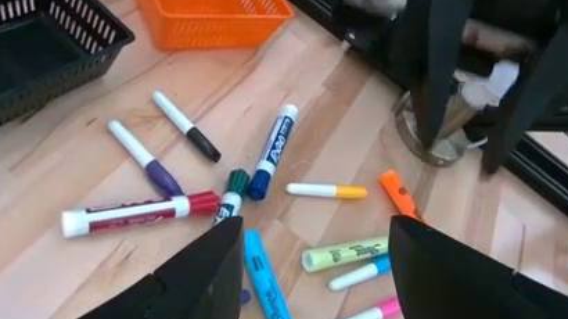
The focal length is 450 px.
[request] Which sideways direction is toward the pink marker located at (x=385, y=309) for the gripper, left or right?
[reply] right
[request] Seen from the wrist camera, is moving the orange marker located at (x=389, y=179) toward the blue marker located at (x=256, y=190) a move to the right or to the left?
[reply] left
[request] If the gripper's fingertips can go 870 mm, is the black basket located at (x=7, y=36) too far away to reach in a straight line? Write 1 for yes and 0 for no.
[reply] 0
[request] Within the camera frame, is the black basket located at (x=7, y=36) situated up or down from the blue marker located at (x=256, y=190)?
[reply] up
[request] The black basket located at (x=7, y=36) is fixed in place; which horizontal direction should the orange-capped white marker located at (x=297, y=189) be shifted to reach it?
[reply] left
[request] relative to the black basket located at (x=7, y=36), is the pink marker located at (x=385, y=309) down or up in the photo
[reply] down
[request] To reach the black basket located at (x=7, y=36), which vertical direction in the picture must the orange-capped white marker located at (x=297, y=189) travel?
[reply] up
[request] After a forward step of 500 mm, would the gripper's fingertips sit beyond the blue marker located at (x=256, y=190)? Write 1 for yes and 0 for no.
[reply] 1
